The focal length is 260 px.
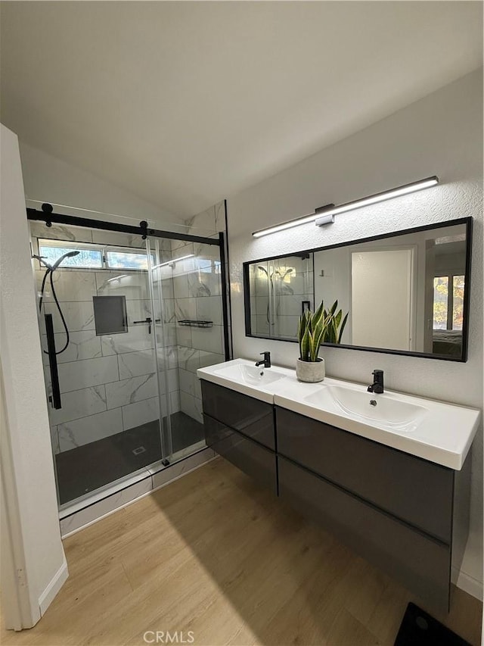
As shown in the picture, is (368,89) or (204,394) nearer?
(368,89)

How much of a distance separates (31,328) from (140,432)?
1850mm

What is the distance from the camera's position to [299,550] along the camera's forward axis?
1505mm

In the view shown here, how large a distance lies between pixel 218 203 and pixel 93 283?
1.43 m

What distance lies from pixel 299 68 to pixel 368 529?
2081mm

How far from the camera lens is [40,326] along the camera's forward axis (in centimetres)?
168

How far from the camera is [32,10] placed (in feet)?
3.56

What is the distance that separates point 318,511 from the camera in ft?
4.33

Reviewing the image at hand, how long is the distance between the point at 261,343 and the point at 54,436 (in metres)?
2.01

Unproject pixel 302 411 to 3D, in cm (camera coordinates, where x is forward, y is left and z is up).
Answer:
(132, -31, -45)

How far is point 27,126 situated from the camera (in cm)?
180

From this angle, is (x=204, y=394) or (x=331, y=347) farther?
(x=204, y=394)

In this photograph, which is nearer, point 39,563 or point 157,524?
point 39,563

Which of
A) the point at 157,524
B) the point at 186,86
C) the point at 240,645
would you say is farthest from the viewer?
the point at 157,524

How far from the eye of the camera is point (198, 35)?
1.12 meters

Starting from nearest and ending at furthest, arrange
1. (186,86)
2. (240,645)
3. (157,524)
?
(240,645)
(186,86)
(157,524)

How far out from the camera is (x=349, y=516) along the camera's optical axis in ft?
3.92

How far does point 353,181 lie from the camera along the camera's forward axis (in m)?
1.53

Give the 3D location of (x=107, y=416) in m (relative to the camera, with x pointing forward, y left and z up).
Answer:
(2.66, 1.38, -0.96)

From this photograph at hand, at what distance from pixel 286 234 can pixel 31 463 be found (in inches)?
79.5

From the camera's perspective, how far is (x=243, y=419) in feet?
5.59

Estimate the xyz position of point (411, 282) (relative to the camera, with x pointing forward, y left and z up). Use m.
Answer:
(1.36, -0.89, 0.21)

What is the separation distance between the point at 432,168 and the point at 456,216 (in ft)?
0.87
